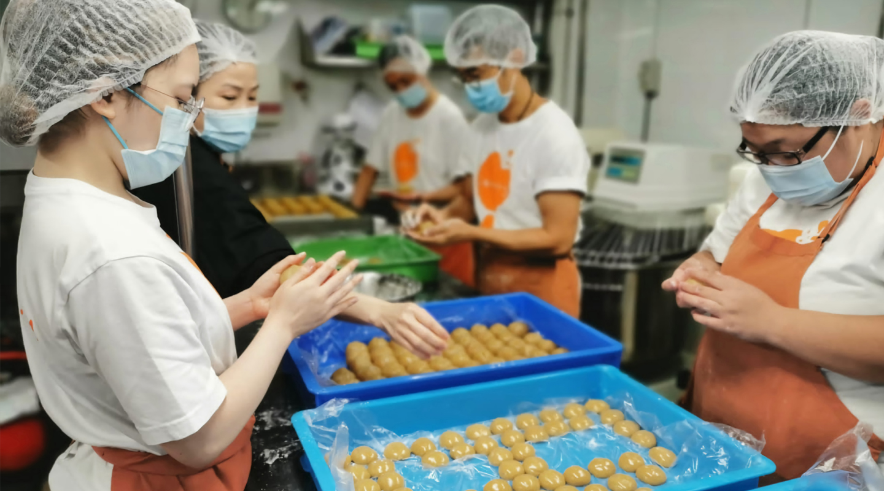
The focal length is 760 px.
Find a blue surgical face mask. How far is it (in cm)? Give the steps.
Location: (807, 179)
Endpoints: (767, 185), (852, 173)
Apparent size = √((852 − 767)² + (185 − 173)²) = 86 px
Physical size ≈ 11.9 cm
Depth = focal length × physical size / apparent size = 760 × 11.9 / 86 = 105.2 cm
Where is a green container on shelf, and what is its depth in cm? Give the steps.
Location: (379, 255)
Endpoints: (291, 242), (438, 263)
Apparent size = √((438 − 291)² + (263 − 242)²) = 148 px
Physical size ≈ 36.7 cm
Depth = focal length × physical size / apparent size = 760 × 36.7 / 148 = 188.5 cm
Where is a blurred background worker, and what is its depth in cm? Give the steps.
Location: (418, 145)
Endpoints: (397, 37), (450, 274)
Apparent size = √((450 − 397)² + (274 − 37)²) = 243 px
Physical size ≈ 80.1 cm
Depth = focal length × physical size / apparent size = 760 × 80.1 / 243 = 250.5 cm
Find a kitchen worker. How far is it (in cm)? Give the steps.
Location: (229, 203)
Endpoints: (197, 20), (417, 351)
Apparent size = √((417 − 197)² + (351 − 20)²) = 397 px
Physical size ≈ 62.0 cm
Depth = focal length × physical size / apparent size = 760 × 62.0 / 397 = 118.7 cm
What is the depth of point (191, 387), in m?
0.78
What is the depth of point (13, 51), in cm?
81.2
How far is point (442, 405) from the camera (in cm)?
108.6
